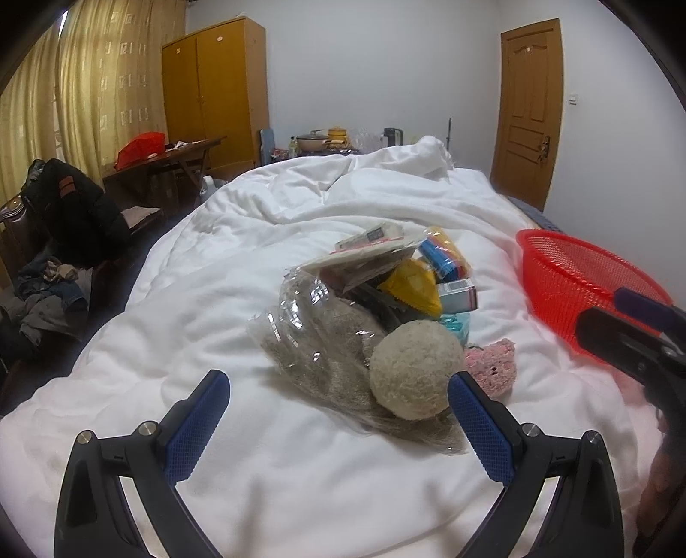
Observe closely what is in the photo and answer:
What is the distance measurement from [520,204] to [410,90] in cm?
151.0

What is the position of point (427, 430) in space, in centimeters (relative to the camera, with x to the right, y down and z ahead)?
(6.5, 9.8, 16.7)

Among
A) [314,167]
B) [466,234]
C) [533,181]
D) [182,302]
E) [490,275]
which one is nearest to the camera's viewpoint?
[182,302]

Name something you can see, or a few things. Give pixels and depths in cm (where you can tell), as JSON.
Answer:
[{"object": "red mesh basket", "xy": [575, 274]}, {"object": "white duvet", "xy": [240, 300], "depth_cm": 23.4}, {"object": "pink plush toy", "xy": [491, 367], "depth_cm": 18.4}, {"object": "beige fuzzy ball", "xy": [416, 369], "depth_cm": 14.6}, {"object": "yellow wardrobe", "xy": [215, 89], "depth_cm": 148.1}]

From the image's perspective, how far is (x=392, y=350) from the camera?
161 mm

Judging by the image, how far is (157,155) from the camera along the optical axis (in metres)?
1.27

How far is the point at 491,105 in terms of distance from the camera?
5.748 feet

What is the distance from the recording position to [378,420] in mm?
169

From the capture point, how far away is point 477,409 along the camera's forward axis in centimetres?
7.8

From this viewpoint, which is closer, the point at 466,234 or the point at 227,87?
the point at 466,234

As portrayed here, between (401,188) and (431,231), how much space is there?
0.34 metres

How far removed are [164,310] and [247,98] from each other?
2144 mm

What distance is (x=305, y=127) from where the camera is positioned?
2.13 meters

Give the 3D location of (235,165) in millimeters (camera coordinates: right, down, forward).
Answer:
(-889, -1129, 1941)

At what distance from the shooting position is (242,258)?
0.960ft

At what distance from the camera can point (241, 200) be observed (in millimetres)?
631

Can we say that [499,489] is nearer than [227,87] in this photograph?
Yes

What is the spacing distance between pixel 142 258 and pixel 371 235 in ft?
4.08
